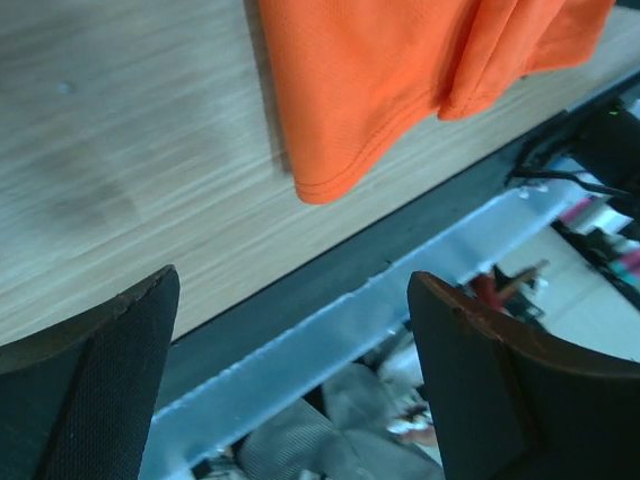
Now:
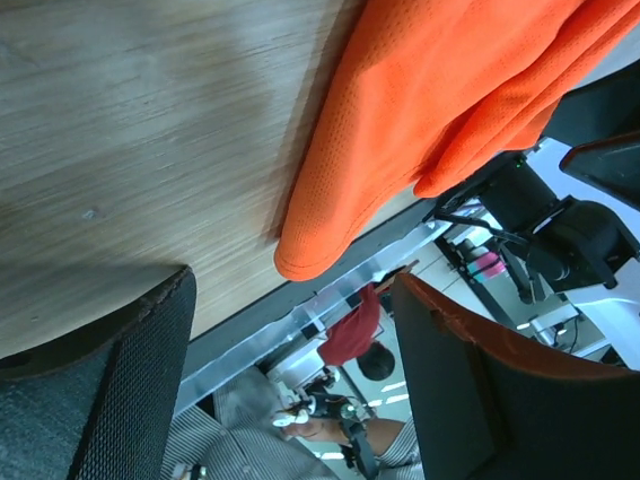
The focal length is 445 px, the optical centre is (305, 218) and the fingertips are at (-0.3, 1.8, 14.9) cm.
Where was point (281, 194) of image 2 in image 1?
[270, 105]
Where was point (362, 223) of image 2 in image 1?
[381, 146]
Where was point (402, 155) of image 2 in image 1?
[401, 67]
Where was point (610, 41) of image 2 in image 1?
out of view
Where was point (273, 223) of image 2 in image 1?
[280, 145]
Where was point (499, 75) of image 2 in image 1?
out of view
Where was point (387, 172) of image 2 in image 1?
[394, 90]
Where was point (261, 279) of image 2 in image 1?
[305, 226]
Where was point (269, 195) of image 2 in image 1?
[255, 103]
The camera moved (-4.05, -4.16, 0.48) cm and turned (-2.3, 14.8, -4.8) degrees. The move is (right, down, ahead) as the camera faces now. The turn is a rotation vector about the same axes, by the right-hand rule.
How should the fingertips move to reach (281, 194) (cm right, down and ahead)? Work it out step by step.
Same point in image 1: (270, 105)
Lens distortion: small
Corrected for the turn = (270, 105) rotated by (2.3, -14.8, 4.8) degrees = (160, 71)
Disparity in y = 71 − 194 = -123 px
Pixels from centre = 71 − 218 = -147 px
Depth = (focal length × move down − pixels from centre × move ahead) ÷ disparity = (445 × (-4.16) − (-147) × 0.48) ÷ (-123) = (-1851.2 − (-70.56)) ÷ (-123) = -1780.64 ÷ (-123) = 14.5 cm
Right of the camera = (x − centre x) × depth ÷ focal length = (281 − 305) × 14.5 ÷ 445 = -0.8 cm
Down from the camera = (y − centre y) × depth ÷ focal length = (194 − 218) × 14.5 ÷ 445 = -0.8 cm
Offset = (right, down, depth) − fingertips = (-0.8, -0.8, 14.5) − (-0.3, 1.8, 14.9) = (-0.5, -2.6, -0.4) cm
Between the fingers? no
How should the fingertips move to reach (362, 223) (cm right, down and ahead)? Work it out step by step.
Same point in image 1: (381, 146)
Lens distortion: small
Corrected for the turn = (381, 146) rotated by (2.3, -14.8, 4.8) degrees = (272, 130)
Disparity in y = 130 − 223 = -93 px
Pixels from centre = 130 − 218 = -88 px
Depth = (focal length × move down − pixels from centre × move ahead) ÷ disparity = (445 × (-4.16) − (-88) × 0.48) ÷ (-93) = (-1851.2 − (-42.24)) ÷ (-93) = -1808.96 ÷ (-93) = 19.5 cm
Right of the camera = (x − centre x) × depth ÷ focal length = (362 − 305) × 19.5 ÷ 445 = 2.5 cm
Down from the camera = (y − centre y) × depth ÷ focal length = (223 − 218) × 19.5 ÷ 445 = 0.2 cm
Offset = (right, down, depth) − fingertips = (2.5, 0.2, 19.5) − (-0.3, 1.8, 14.9) = (2.8, -1.6, 4.6) cm
Between the fingers? no
